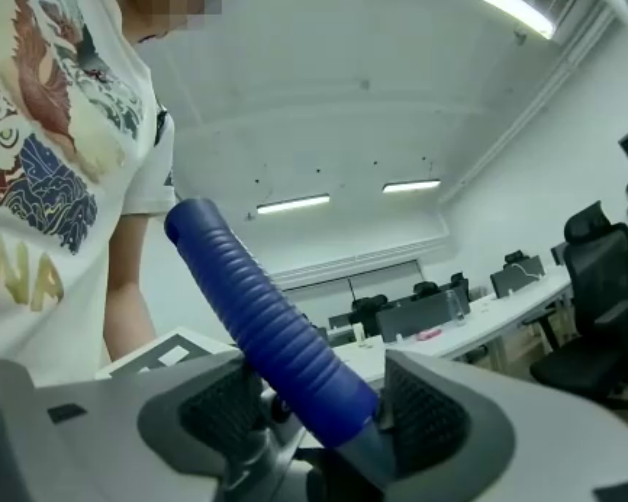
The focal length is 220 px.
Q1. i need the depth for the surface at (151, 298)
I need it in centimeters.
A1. From the viewpoint of this photo, the surface at (151, 298) is 258.8 centimeters away.

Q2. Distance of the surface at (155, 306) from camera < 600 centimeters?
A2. yep

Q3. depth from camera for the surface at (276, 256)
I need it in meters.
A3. Seen from the camera, the surface at (276, 256) lies at a depth of 4.810 meters.

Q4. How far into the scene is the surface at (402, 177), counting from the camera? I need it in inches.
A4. Seen from the camera, the surface at (402, 177) lies at a depth of 173.2 inches.

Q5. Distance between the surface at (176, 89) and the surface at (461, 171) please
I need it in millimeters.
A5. A straight line from the surface at (176, 89) to the surface at (461, 171) would be 5325 millimeters long.

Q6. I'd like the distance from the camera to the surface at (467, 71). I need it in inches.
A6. The range from the camera to the surface at (467, 71) is 83.4 inches.

